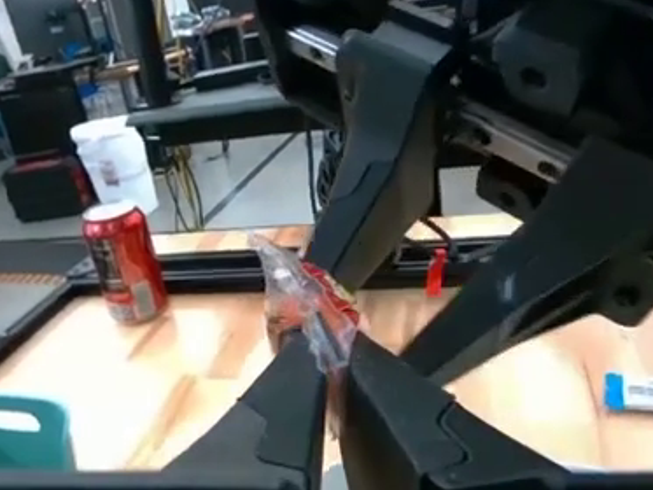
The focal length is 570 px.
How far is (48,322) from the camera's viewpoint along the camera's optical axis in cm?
61.7

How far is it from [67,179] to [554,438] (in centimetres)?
402.4

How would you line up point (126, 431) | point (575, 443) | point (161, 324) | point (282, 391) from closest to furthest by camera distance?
point (282, 391) → point (575, 443) → point (126, 431) → point (161, 324)

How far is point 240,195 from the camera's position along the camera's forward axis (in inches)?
145.00

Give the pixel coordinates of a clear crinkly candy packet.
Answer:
[308,312]

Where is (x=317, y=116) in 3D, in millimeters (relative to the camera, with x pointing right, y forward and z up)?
(-4, 207, 47)

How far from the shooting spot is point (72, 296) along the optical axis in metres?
0.66

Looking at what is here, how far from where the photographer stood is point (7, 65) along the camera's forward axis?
4.25 metres

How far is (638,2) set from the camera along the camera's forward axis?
5.08 inches

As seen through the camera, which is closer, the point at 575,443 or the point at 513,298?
the point at 513,298

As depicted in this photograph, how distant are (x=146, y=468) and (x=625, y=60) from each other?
1.263 ft

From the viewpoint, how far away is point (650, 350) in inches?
17.47

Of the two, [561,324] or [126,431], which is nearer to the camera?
[561,324]

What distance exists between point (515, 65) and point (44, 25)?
479.7 cm

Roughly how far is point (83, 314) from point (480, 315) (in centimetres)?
59.5

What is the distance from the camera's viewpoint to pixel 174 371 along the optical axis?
501 millimetres

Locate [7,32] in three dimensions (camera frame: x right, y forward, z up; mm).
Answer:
(-2499, 4243, 1670)

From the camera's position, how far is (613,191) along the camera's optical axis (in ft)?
0.40
